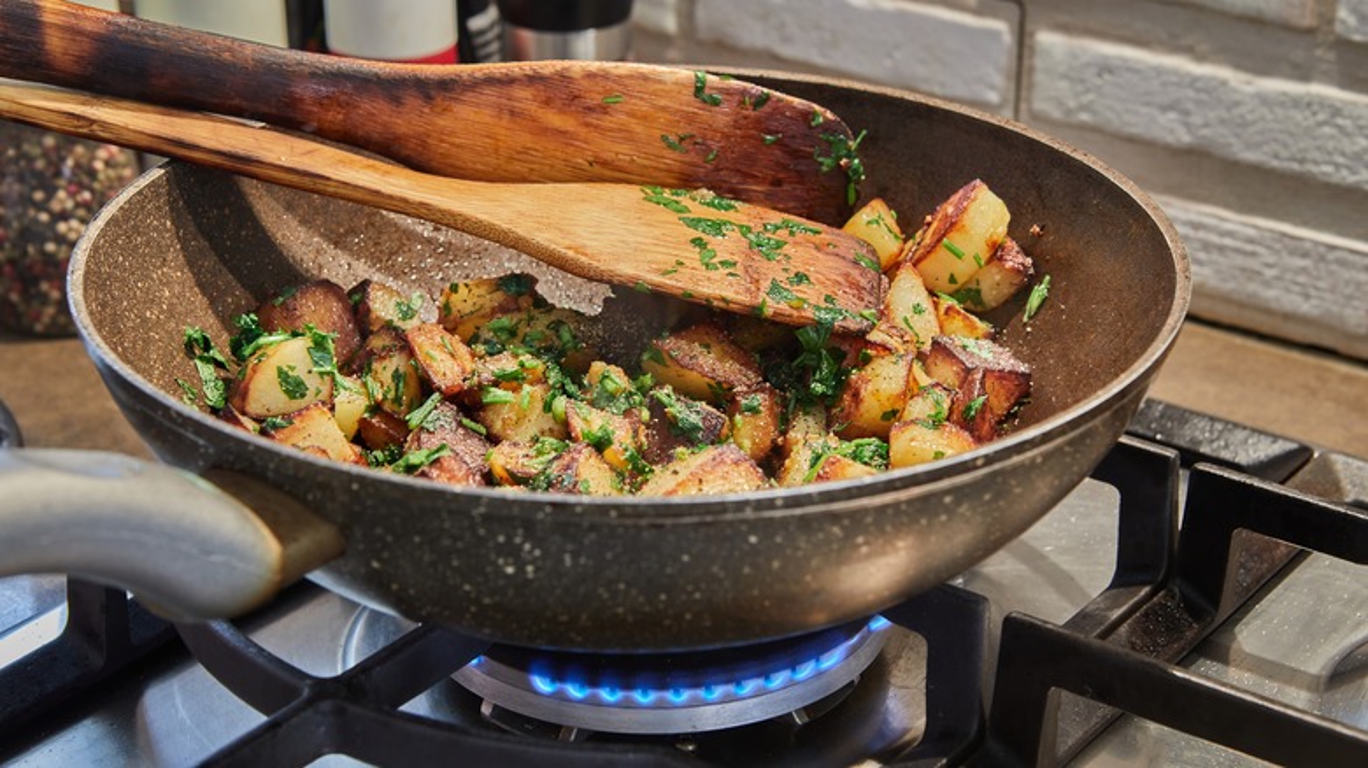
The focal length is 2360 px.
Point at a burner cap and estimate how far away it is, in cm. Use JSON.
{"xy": [674, 681], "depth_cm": 59.2}
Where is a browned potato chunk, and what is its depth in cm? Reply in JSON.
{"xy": [705, 474], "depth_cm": 59.9}
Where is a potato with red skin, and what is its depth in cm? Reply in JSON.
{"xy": [314, 314], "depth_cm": 67.8}
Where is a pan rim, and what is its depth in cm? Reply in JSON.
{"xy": [700, 505], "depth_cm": 49.9}
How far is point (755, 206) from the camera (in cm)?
70.1
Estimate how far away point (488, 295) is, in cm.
70.2
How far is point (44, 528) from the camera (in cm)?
47.6
